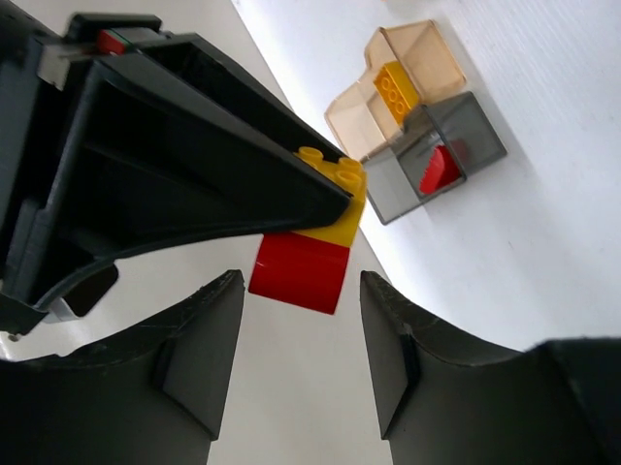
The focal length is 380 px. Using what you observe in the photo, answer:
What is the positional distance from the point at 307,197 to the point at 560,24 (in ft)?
0.921

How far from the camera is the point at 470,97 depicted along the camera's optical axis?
14.11 inches

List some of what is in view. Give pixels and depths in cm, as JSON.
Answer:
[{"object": "amber bin", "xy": [419, 53], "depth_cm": 34.6}, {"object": "grey bin", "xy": [477, 139], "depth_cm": 37.7}]

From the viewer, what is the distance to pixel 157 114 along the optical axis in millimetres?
108

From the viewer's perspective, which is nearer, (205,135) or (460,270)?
(205,135)

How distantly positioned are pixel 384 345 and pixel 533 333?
0.403 metres

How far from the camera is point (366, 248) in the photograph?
0.658m

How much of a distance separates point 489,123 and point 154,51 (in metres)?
0.324

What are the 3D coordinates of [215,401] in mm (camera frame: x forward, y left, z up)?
(114, 29, -50)

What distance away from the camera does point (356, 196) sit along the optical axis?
0.129 m

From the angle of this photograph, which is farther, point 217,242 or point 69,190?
point 217,242

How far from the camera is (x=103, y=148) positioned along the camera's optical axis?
0.355 ft

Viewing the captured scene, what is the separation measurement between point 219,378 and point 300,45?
22.71 inches

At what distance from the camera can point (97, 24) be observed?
4.53 inches

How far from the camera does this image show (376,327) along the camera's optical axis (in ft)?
0.362

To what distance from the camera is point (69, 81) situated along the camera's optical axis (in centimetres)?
10.3

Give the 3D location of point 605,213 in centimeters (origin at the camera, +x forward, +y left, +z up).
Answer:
(30.4, -23.7, 2.0)

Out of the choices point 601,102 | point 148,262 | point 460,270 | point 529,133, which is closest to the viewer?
point 601,102
